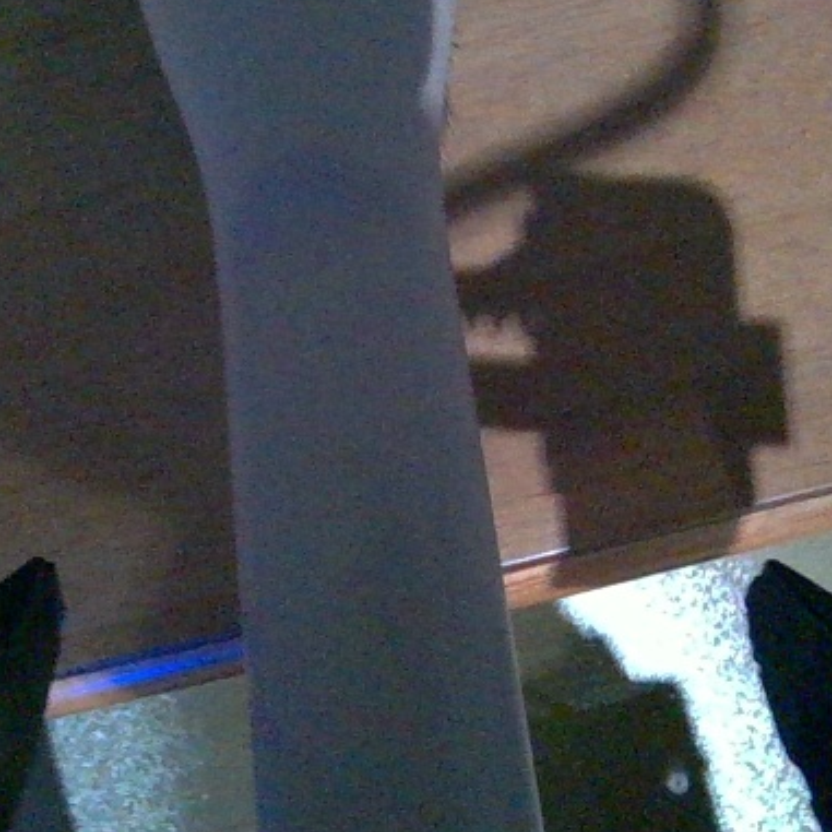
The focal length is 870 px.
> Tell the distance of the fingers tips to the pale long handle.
About 2.5 centimetres.
